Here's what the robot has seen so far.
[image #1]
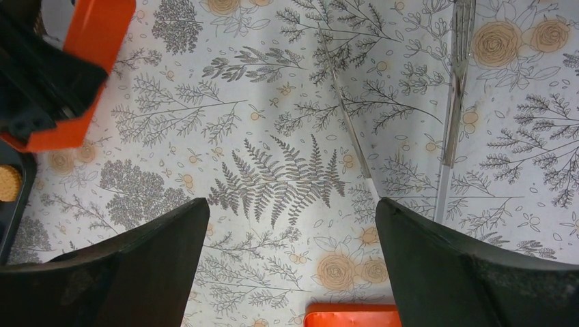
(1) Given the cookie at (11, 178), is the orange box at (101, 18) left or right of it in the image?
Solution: right
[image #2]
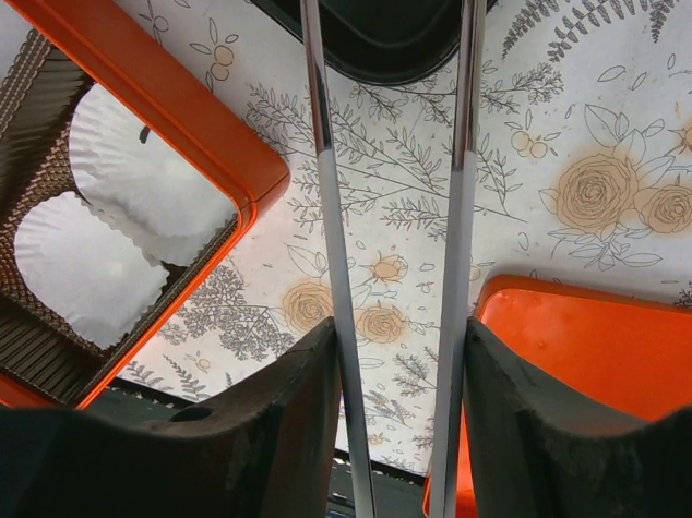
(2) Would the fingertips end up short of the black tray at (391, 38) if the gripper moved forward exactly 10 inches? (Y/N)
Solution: N.
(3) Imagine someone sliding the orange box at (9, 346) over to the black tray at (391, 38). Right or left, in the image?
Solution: right
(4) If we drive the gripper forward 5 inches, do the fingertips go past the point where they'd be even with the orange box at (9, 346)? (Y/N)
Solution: Y.
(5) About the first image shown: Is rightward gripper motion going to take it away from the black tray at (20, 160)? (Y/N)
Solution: Y.
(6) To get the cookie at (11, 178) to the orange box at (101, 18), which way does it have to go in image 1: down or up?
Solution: up
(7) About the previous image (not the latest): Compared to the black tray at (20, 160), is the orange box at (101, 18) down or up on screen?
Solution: up
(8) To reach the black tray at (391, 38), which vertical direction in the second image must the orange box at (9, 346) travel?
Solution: up
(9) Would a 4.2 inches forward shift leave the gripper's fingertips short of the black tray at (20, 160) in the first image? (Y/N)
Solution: Y.
